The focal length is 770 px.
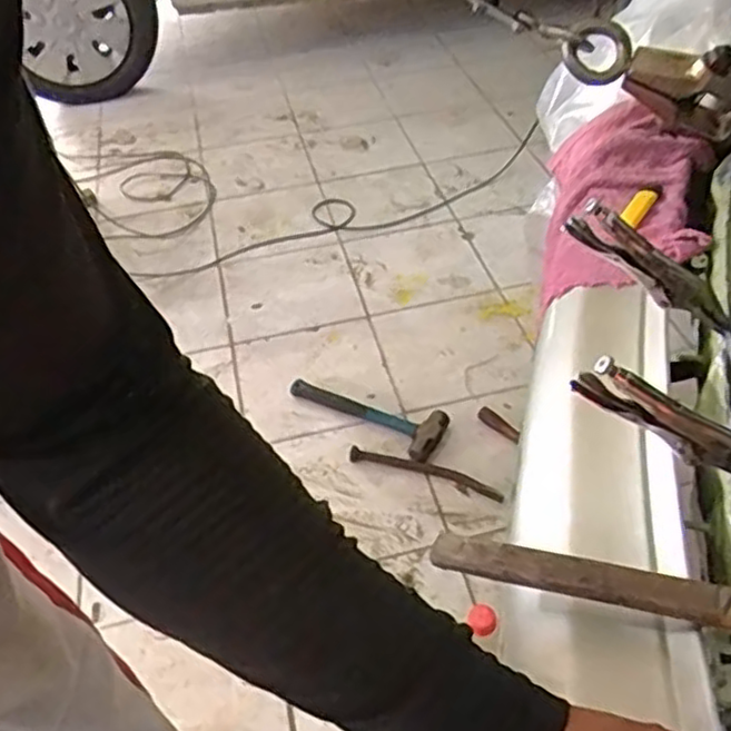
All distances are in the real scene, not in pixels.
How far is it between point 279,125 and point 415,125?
0.441 meters

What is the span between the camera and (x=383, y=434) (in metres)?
1.479

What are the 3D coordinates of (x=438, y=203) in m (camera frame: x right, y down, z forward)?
(0.197, -0.434, 2.052)

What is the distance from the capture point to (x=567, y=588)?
1.502ft

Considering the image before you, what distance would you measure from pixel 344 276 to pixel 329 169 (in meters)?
0.532

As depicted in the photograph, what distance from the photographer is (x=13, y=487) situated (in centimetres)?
33.6

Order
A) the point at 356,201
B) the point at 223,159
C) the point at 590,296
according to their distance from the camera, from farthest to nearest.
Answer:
the point at 223,159 > the point at 356,201 > the point at 590,296

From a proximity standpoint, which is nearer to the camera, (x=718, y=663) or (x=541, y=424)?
(x=718, y=663)

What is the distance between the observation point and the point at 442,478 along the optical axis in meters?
1.375

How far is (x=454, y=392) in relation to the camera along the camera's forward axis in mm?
1551

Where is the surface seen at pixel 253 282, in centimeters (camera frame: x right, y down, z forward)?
(-27.3, -20.3, 187.2)

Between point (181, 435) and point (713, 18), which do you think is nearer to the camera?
point (181, 435)

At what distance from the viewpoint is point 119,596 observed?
1.134 feet

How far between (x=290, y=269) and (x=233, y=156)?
648 millimetres

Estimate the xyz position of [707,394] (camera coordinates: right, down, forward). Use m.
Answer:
(0.270, 0.023, 0.601)

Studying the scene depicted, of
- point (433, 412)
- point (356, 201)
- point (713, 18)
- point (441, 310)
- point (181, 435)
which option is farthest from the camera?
point (356, 201)

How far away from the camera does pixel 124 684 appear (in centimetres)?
84.7

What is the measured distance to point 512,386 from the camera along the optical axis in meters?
1.528

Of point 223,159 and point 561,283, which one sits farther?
point 223,159

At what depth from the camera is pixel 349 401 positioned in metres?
1.537

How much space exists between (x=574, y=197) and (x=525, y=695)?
67.1 cm

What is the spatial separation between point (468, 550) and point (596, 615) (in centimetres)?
8.8

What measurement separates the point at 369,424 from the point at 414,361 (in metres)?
0.199
